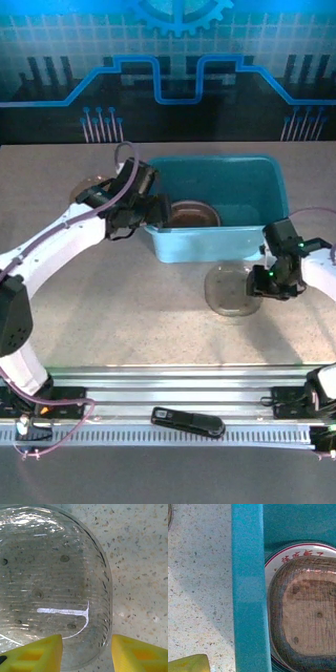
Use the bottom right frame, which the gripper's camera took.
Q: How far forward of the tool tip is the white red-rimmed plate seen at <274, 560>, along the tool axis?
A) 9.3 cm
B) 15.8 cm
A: B
